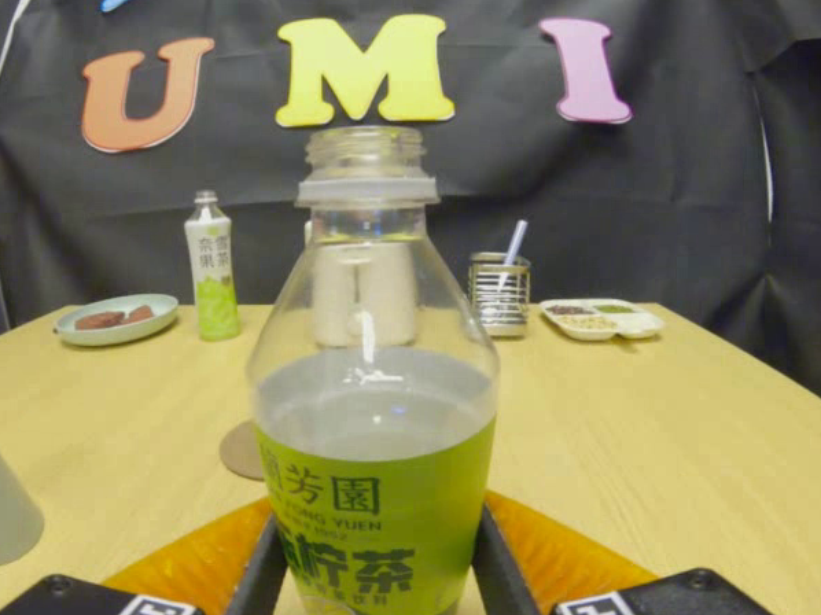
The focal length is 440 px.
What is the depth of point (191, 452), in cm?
29.9
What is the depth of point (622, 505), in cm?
22.5
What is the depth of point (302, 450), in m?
0.094
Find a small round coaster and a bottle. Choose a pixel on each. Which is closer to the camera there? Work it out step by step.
Small round coaster: at (238, 450), depth ≈ 29.9 cm
Bottle: at (372, 364), depth ≈ 9.4 cm
Comparison: 9.4 < 29.9
Answer: bottle
